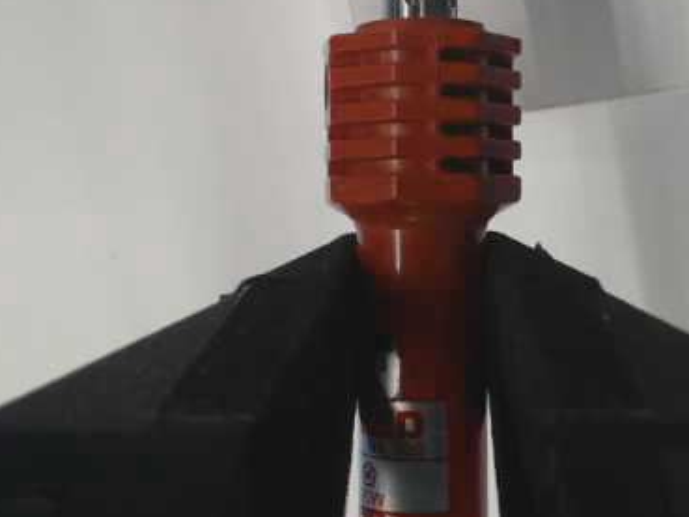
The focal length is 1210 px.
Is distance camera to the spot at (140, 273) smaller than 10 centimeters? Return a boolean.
False

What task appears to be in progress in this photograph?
Gripping a handheld tool

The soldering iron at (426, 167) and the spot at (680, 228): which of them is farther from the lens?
The spot at (680, 228)

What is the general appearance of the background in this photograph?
Plain, pale grey-white surfaces

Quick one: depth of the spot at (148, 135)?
22.1 centimeters

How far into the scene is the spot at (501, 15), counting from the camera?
18.9 centimeters

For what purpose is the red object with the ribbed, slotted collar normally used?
Melting solder to join electrical parts

